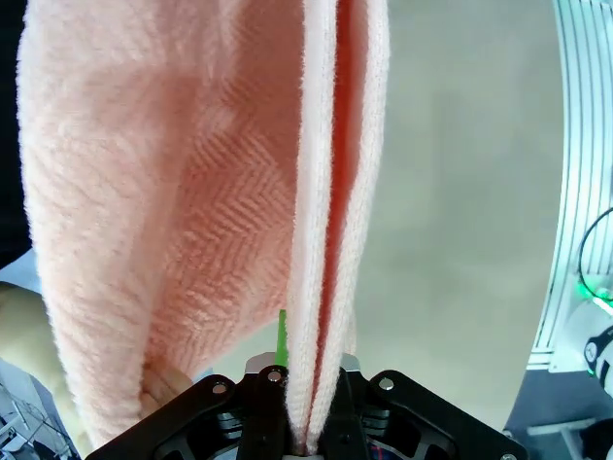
camera-to-pixel (540, 24) distance (cm) = 38.7
pixel (417, 32) distance from lens (cm) = 44.0
pixel (582, 59) distance from pixel (486, 21) (cm) = 29.3
straight-line distance pixel (417, 32) to pixel (540, 24) (cm) = 20.6
pixel (486, 21) z-depth (cm) = 41.1
